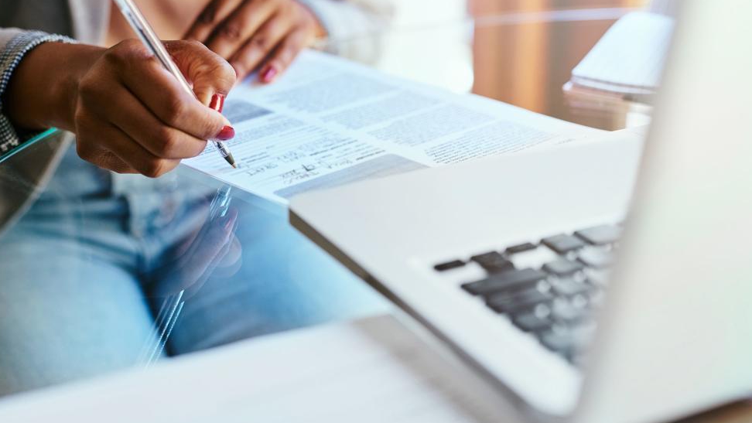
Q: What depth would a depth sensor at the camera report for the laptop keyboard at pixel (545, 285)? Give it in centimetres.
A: roughly 59.7 cm
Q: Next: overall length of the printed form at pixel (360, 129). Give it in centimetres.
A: roughly 30.6 cm
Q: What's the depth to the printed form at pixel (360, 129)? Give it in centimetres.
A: roughly 90.6 cm
